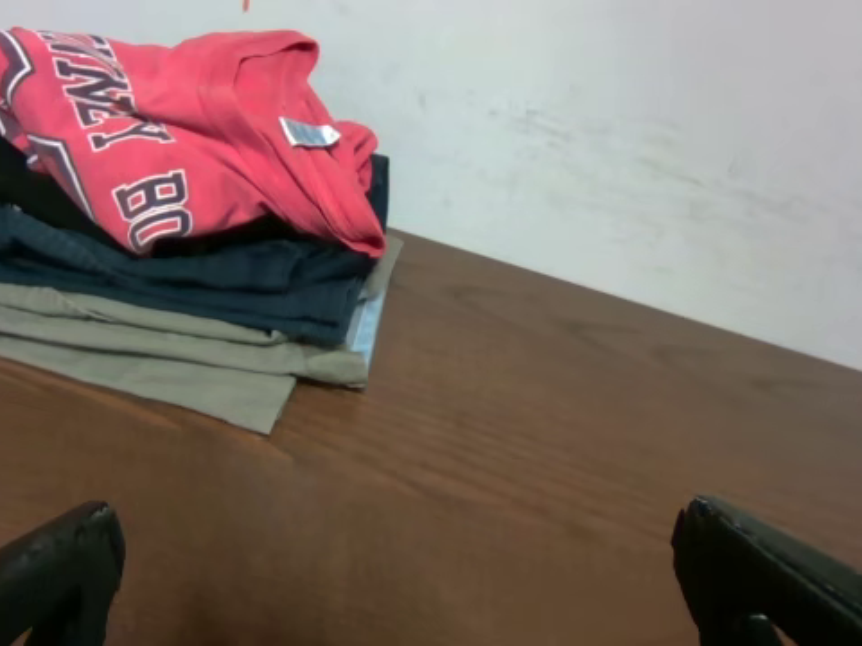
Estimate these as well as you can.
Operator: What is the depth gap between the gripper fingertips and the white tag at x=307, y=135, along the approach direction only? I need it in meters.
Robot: 0.325 meters forward.
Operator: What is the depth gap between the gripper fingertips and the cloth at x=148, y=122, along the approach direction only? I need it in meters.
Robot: 0.294 meters forward.
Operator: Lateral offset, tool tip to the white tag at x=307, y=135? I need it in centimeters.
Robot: 6.1 centimeters to the left to line up with the white tag at x=307, y=135.
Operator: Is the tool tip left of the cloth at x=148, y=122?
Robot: No.
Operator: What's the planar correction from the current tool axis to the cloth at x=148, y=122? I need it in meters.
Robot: The alignment correction needed for the cloth at x=148, y=122 in the gripper's frame is 0.152 meters to the left and 0.028 meters up.
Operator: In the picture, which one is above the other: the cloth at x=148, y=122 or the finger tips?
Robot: The cloth at x=148, y=122 appears above the finger tips in the picture.
